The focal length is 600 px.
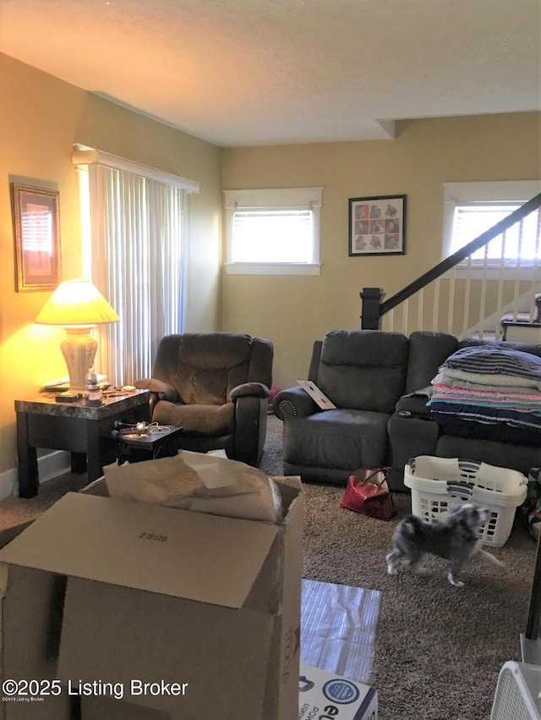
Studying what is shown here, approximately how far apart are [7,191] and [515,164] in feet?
13.4

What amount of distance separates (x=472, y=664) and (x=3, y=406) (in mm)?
2784

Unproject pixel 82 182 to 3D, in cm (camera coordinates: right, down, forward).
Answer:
(-125, -118, 400)

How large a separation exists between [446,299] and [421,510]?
2852 millimetres

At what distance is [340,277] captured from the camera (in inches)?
229

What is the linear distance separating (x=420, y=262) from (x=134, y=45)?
3.27m

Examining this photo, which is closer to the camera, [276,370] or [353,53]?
[353,53]

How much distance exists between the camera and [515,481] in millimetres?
2957

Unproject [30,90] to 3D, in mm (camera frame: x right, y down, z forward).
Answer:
(-1413, -1580, 3541)

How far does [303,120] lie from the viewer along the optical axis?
481 cm

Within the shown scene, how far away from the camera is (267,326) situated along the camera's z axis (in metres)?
6.10

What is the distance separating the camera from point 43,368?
3.79 metres

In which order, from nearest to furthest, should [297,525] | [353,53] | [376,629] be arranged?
1. [297,525]
2. [376,629]
3. [353,53]

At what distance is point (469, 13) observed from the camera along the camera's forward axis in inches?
109

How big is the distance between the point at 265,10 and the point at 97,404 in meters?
2.19

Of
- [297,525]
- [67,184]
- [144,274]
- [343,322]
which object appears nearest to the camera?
[297,525]

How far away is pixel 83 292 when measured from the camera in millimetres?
3619

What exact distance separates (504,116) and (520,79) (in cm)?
147

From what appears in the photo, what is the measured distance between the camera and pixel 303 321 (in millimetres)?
5969

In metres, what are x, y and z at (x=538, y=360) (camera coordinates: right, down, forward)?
(1.56, 0.00, 3.51)

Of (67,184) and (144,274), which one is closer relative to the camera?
(67,184)

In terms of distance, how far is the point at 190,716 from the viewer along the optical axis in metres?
0.95

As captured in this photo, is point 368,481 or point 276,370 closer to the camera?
point 368,481
